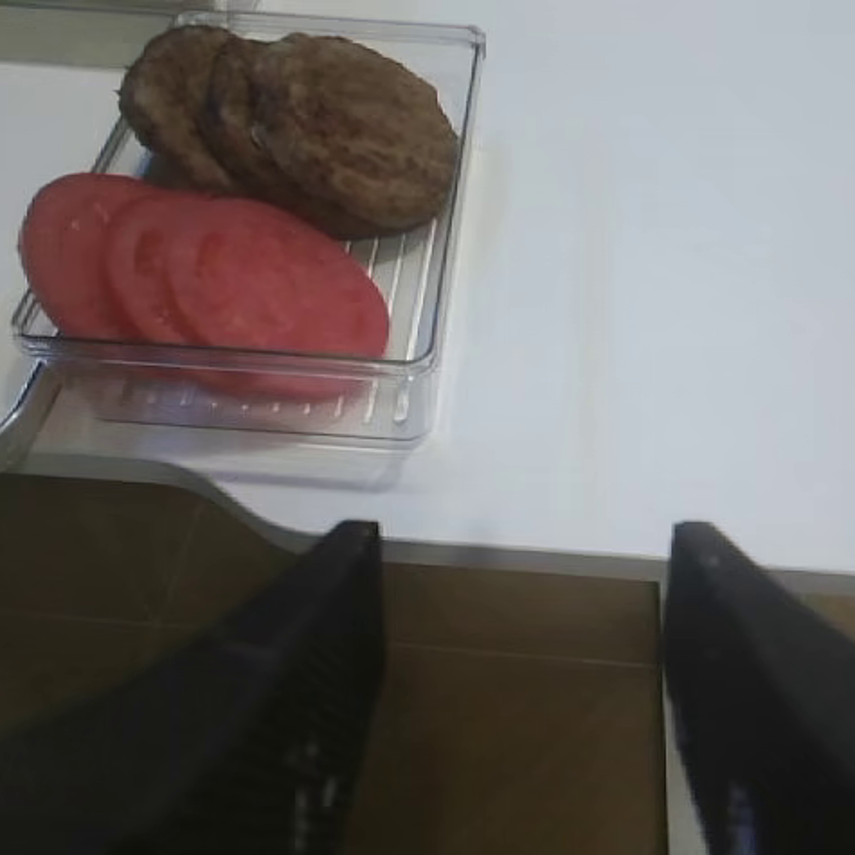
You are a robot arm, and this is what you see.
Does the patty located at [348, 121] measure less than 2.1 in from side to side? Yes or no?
No
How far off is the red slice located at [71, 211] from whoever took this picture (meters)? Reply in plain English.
The red slice located at [71, 211] has a depth from the camera of 0.291 m.
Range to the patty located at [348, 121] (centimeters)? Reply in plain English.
The camera sees the patty located at [348, 121] at a depth of 35.6 cm.
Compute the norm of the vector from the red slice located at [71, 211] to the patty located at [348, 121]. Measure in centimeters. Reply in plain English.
The distance separating the red slice located at [71, 211] and the patty located at [348, 121] is roughly 11.3 cm.
